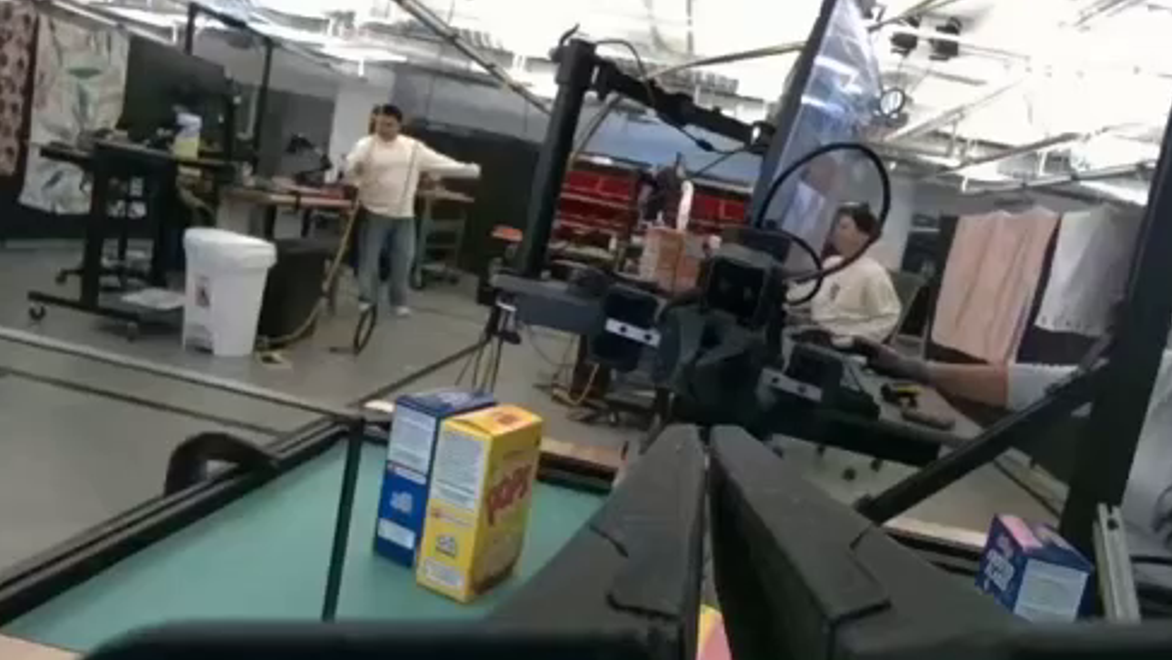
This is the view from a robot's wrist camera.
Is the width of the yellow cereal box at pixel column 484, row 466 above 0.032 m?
yep
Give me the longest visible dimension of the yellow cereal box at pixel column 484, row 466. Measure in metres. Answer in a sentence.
In real life, the yellow cereal box at pixel column 484, row 466 is about 0.134 m long.
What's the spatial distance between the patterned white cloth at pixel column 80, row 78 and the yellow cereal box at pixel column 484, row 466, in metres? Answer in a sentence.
From the patterned white cloth at pixel column 80, row 78 to the yellow cereal box at pixel column 484, row 466 it is 4.915 m.
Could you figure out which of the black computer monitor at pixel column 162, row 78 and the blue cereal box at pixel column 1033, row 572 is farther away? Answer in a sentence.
Given the black computer monitor at pixel column 162, row 78 and the blue cereal box at pixel column 1033, row 572, the farther one from the lens is the black computer monitor.
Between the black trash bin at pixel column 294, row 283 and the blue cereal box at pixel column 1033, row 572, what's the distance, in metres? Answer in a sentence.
The actual distance between the black trash bin at pixel column 294, row 283 and the blue cereal box at pixel column 1033, row 572 is close to 4.294 m.
